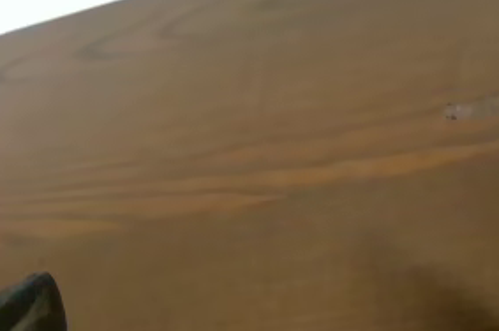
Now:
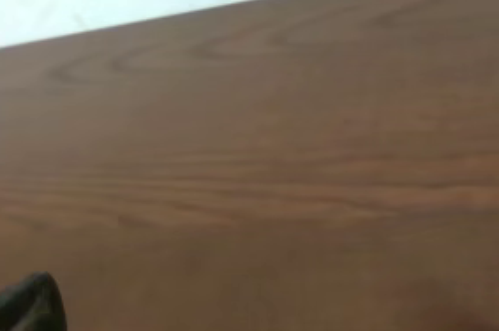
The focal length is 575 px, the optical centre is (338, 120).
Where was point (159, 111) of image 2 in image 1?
[44, 120]
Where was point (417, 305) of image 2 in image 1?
[304, 284]
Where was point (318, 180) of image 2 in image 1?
[207, 172]
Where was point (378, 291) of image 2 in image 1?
[267, 275]
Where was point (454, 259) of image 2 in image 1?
[339, 234]
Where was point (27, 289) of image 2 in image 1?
on the gripper
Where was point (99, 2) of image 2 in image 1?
out of view
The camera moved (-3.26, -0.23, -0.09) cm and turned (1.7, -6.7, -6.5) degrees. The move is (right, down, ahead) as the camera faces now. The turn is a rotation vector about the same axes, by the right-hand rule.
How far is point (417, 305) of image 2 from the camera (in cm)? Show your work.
In image 1: (304, 284)
Lens distortion: small
With the camera's turn undone = (304, 284) rotated by (-1.7, 6.7, 6.5) degrees = (352, 301)
Parallax in x = 352 - 417 = -65 px
Pixels from centre = 352 - 338 = 14 px
Depth = (focal length × move right - pixels from centre × move ahead) / parallax = (575 × (-3.26) - 14 × (-0.09)) / (-65) = (-1874.5 - (-1.26)) / (-65) = -1873.24 / (-65) = 28.8 cm
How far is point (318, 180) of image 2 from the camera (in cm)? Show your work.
In image 1: (207, 172)
Lens distortion: small
With the camera's turn undone = (207, 172) rotated by (-1.7, 6.7, 6.5) degrees = (270, 177)
Parallax in x = 270 - 318 = -48 px
Pixels from centre = 270 - 338 = -68 px
Depth = (focal length × move right - pixels from centre × move ahead) / parallax = (575 × (-3.26) - (-68) × (-0.09)) / (-48) = (-1874.5 - 6.12) / (-48) = -1880.62 / (-48) = 39.2 cm
